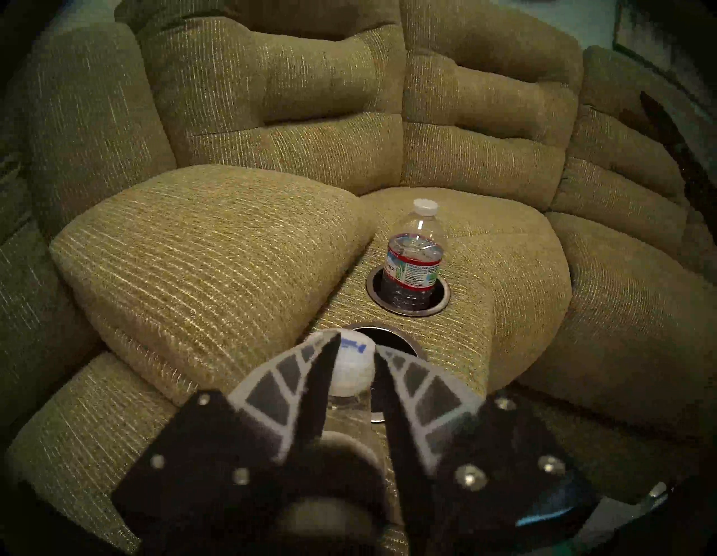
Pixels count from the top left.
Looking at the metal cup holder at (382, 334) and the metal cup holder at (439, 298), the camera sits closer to the metal cup holder at (382, 334).
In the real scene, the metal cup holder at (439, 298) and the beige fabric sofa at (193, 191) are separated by 337 mm, point to point.
